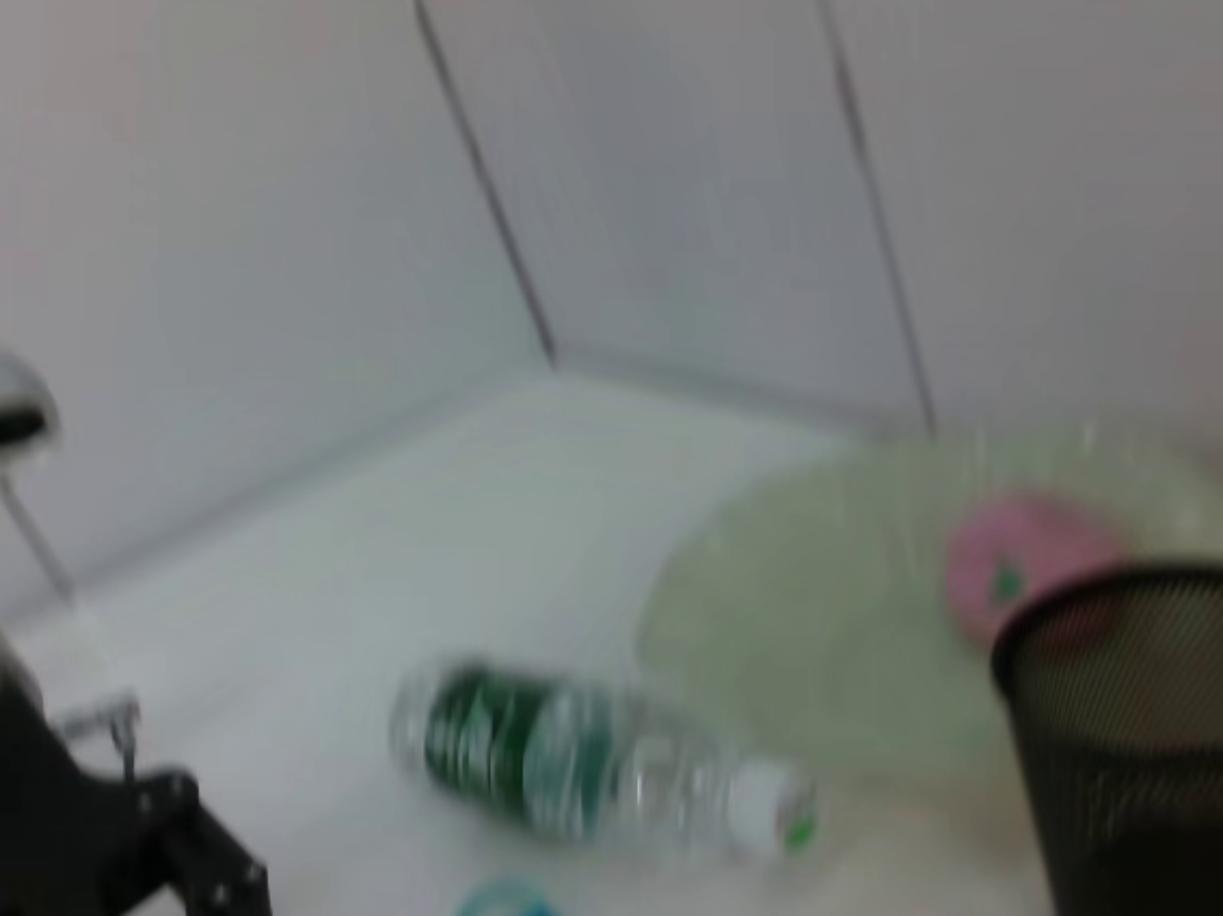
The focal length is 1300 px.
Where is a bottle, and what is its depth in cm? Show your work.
Position in the image: (582, 761)
Endpoints: (587, 841), (622, 691)
Apparent size = sqrt((622 - 587)^2 + (841 - 691)^2) = 154 px
Actual size ≈ 5.4 cm
Depth = focal length * actual size / apparent size = 1300 * 5.4 / 154 = 45.6 cm
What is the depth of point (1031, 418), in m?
0.625
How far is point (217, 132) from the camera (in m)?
0.879
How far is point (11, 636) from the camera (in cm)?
88.0
